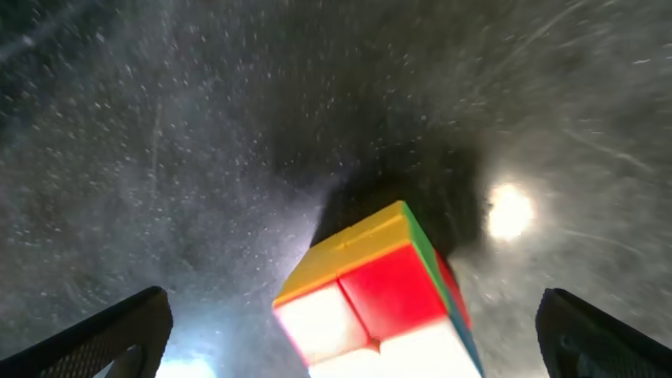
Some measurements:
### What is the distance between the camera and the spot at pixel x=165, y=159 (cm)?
Around 16.4 centimeters.

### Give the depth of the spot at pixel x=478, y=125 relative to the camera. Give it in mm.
Approximately 132 millimeters.

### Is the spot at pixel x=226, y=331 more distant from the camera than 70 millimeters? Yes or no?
Yes

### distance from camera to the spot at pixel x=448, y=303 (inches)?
About 4.3 inches from the camera.

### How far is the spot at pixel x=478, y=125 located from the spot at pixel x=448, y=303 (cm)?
~6.8 centimeters

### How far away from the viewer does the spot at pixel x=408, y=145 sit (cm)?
Looks like 13.9 centimeters.

